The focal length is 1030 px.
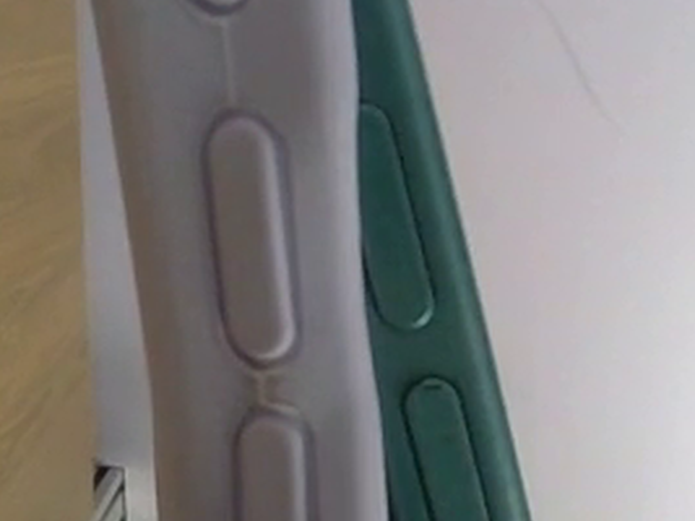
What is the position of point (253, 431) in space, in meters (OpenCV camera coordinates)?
(-0.005, 0.009, 0.055)

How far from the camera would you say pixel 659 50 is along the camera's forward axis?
666mm

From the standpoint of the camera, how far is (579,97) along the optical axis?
2.215 feet

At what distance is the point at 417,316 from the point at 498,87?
2.039ft

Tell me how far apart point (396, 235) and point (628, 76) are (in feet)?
2.08

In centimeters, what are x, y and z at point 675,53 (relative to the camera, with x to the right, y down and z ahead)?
(19.9, -12.5, 66.6)

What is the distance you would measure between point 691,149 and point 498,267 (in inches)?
5.47

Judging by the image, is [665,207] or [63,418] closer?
[63,418]

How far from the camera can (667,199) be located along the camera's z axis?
689mm

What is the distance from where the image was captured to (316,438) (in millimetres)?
55

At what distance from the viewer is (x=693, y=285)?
703 millimetres

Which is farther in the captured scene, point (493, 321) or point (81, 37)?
point (493, 321)

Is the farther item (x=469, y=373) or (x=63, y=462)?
(x=63, y=462)

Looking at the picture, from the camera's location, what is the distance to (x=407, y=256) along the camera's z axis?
0.230 feet

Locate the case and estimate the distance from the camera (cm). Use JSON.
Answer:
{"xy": [235, 261], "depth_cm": 5.3}

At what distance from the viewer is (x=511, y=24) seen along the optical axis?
665 mm

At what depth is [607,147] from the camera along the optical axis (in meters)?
0.68
